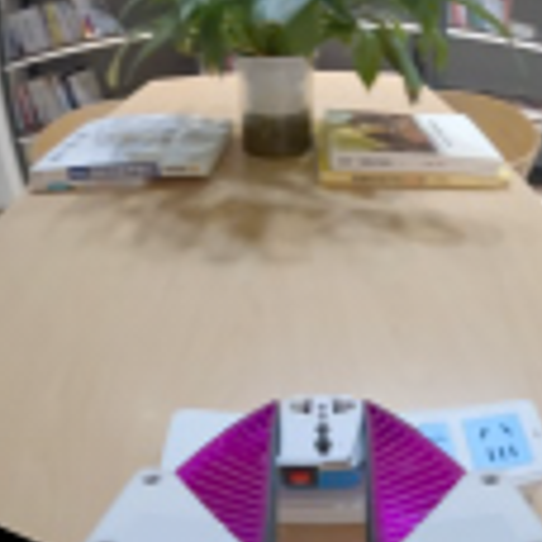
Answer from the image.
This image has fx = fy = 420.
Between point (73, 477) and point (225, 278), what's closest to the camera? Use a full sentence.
Of point (73, 477) and point (225, 278), nearest the camera position is point (73, 477).
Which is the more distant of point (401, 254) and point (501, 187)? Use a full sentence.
Seen from the camera, of point (401, 254) and point (501, 187) the further one is point (501, 187).
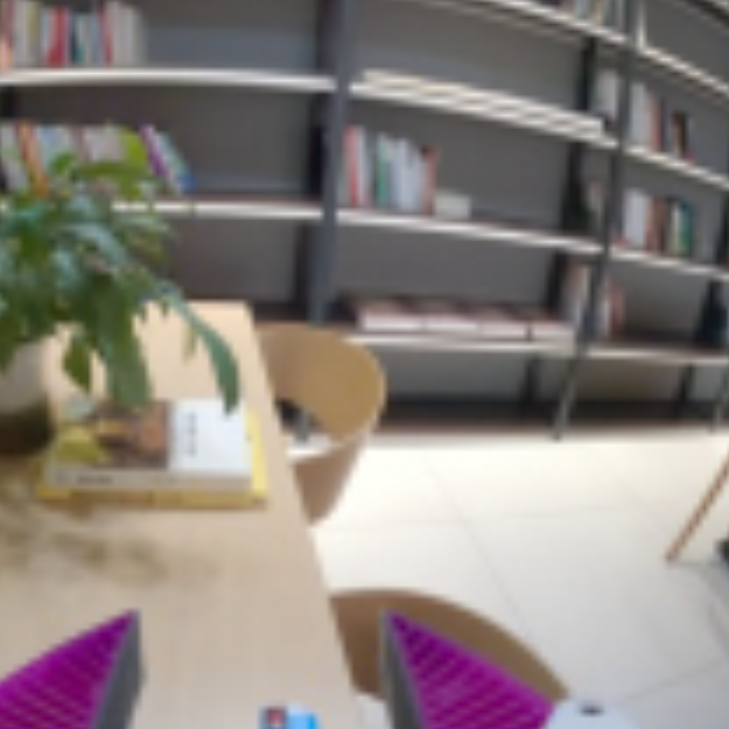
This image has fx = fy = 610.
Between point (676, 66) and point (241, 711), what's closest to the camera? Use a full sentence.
Of point (676, 66) and point (241, 711), nearest the camera position is point (241, 711).
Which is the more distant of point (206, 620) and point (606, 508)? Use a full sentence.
Seen from the camera, of point (206, 620) and point (606, 508) the further one is point (606, 508).
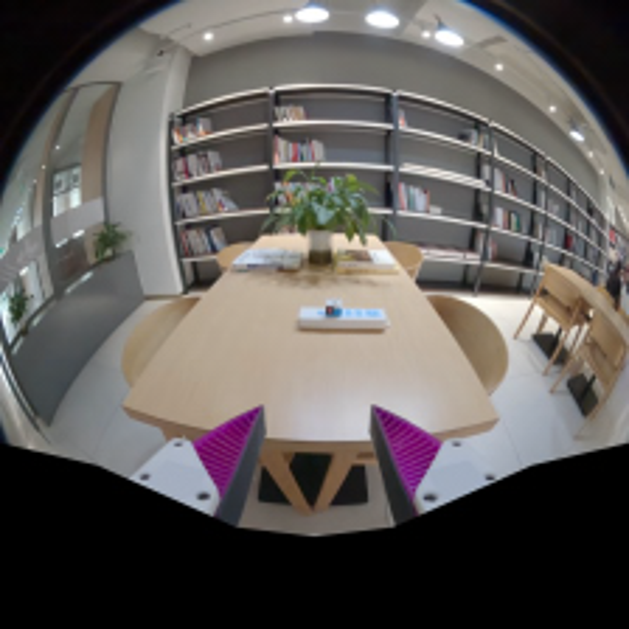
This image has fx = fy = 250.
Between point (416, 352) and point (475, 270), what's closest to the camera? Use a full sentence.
Of point (416, 352) and point (475, 270), nearest the camera position is point (416, 352).
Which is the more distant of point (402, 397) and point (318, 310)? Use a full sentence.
Seen from the camera, of point (402, 397) and point (318, 310) the further one is point (318, 310).
